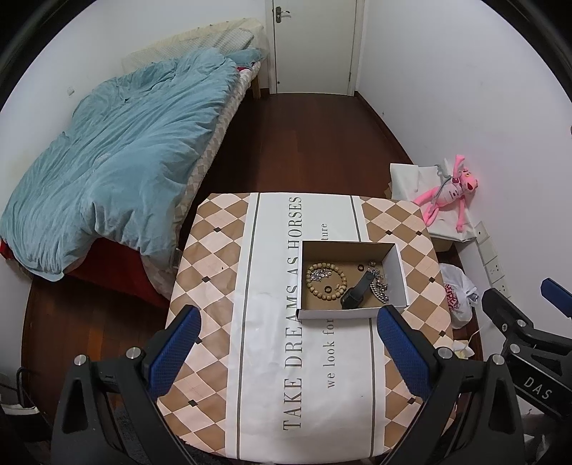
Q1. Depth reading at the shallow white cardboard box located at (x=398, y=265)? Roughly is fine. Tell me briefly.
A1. Around 14 inches.

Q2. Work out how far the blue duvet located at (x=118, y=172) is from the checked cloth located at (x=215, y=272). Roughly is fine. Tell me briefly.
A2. The distance is about 13 inches.

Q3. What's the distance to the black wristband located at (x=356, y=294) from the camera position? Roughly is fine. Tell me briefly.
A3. I'd estimate 13 inches.

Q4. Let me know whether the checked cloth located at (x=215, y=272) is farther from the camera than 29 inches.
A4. no

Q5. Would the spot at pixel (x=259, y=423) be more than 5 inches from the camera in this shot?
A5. yes

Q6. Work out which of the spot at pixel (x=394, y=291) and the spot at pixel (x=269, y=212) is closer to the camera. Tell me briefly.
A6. The spot at pixel (x=394, y=291) is closer.

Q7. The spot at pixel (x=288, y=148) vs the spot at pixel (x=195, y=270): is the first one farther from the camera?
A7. yes

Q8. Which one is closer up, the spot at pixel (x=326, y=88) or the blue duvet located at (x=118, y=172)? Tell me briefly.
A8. The blue duvet located at (x=118, y=172) is closest.

